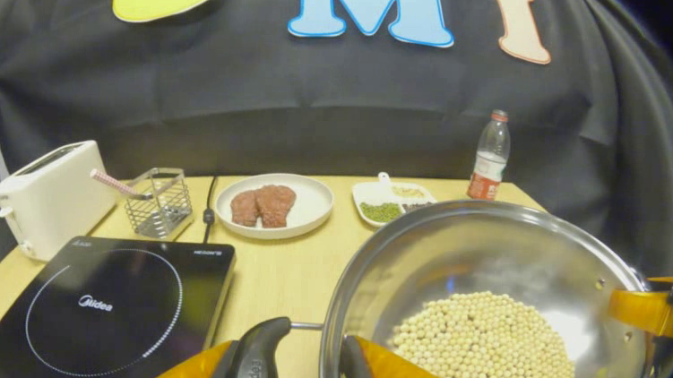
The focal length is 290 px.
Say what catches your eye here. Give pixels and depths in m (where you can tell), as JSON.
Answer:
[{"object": "wire basket", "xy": [159, 201]}, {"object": "black induction cooktop", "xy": [107, 313], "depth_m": 0.192}, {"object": "white toaster", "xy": [49, 196], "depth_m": 0.286}, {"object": "steel pot", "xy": [475, 250], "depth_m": 0.235}]

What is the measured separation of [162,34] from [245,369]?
68.0cm

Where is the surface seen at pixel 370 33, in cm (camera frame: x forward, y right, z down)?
(53.1, 8.9, -37.9)

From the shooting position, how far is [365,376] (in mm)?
87

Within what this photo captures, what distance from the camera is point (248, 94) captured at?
22.00 inches

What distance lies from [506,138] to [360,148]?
0.323 metres

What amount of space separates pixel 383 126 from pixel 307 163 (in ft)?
0.643

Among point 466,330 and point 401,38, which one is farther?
point 401,38

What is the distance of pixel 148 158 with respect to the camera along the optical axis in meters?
0.584

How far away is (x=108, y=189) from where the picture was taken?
463mm

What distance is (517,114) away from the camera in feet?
2.075

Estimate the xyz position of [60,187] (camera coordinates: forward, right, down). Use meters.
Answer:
(0.314, -0.455, -0.020)

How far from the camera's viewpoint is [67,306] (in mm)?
179

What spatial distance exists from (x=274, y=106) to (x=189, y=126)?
199 mm

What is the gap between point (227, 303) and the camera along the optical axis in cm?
30.1

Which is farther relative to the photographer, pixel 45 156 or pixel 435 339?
pixel 45 156

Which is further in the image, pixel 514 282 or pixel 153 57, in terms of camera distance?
pixel 153 57

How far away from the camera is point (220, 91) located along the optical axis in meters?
0.546
